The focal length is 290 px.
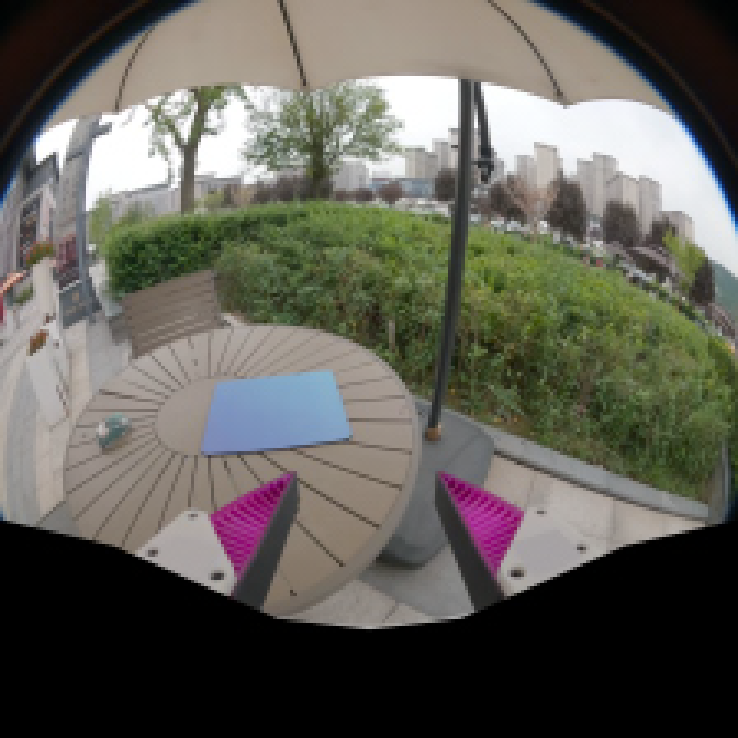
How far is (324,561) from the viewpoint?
0.928ft

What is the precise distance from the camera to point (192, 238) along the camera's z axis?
111.21 inches

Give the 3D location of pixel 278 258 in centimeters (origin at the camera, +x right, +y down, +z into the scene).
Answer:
(-83.3, -100.2, 241.9)

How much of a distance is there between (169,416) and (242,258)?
2.490 metres

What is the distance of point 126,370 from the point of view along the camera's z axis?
0.587 metres

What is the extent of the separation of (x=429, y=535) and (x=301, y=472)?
2.450 feet

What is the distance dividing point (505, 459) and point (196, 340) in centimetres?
149.9

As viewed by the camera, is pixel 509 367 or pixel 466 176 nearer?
pixel 466 176

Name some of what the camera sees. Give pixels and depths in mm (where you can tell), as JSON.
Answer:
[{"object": "wide green hedge", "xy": [495, 298]}, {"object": "canopy", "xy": [331, 41]}, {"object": "dark pole", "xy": [459, 281], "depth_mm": 880}, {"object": "blue mat", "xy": [275, 410], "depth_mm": 508}, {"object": "slatted chair", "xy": [172, 311], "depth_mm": 1056}, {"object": "round slatted table", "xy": [347, 456], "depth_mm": 429}]

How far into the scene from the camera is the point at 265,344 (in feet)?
2.408

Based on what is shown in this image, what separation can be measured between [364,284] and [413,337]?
53.9 centimetres

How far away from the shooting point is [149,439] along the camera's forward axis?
1.333 ft

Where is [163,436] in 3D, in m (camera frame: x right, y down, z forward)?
(-0.383, 0.127, 0.421)

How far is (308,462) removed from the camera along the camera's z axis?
1.359 feet

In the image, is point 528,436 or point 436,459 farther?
point 528,436

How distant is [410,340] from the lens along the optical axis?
1819mm

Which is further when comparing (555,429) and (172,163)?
(172,163)

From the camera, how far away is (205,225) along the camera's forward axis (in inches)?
113.83
